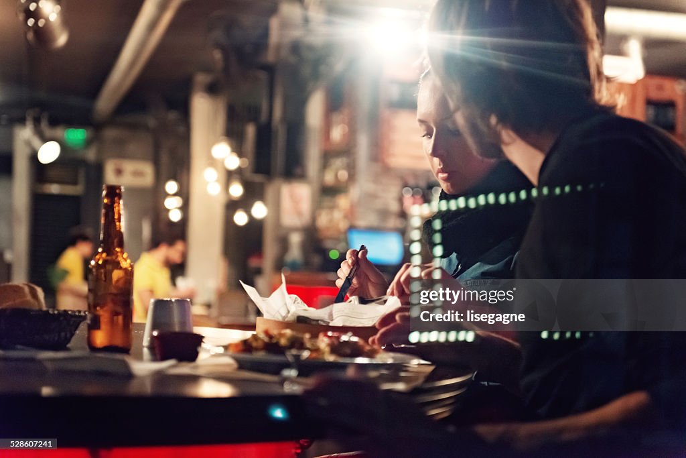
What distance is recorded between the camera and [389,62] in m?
5.17

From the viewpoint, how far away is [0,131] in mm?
9156

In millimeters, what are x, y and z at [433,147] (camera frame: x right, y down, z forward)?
(212, -190, 1590)

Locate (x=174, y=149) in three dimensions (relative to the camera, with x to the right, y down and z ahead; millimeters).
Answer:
(-2114, -1000, 8531)

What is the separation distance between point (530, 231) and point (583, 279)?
0.13 meters

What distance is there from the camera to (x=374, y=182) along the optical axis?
5.49 metres

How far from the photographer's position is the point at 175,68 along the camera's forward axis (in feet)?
23.1

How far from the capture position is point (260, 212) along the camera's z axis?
6875mm

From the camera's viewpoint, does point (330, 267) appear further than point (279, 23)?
Yes

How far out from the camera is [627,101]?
5.82ft

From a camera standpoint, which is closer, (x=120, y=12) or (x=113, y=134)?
(x=120, y=12)

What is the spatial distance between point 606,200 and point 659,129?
14 cm

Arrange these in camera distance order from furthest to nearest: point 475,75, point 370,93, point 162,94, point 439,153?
point 162,94
point 370,93
point 439,153
point 475,75

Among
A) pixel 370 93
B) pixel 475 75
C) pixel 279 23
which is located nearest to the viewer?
pixel 475 75

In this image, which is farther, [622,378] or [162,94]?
[162,94]

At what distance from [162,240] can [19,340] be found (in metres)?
5.11

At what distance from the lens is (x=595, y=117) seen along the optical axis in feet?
3.66

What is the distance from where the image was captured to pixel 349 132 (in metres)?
5.78

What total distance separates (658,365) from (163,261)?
4.13 metres

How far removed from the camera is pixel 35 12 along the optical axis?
8.16 feet

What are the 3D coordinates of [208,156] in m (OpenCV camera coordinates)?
(-1.50, -0.80, 7.55)

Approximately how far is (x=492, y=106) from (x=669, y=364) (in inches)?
21.6

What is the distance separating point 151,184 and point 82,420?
26.3 ft
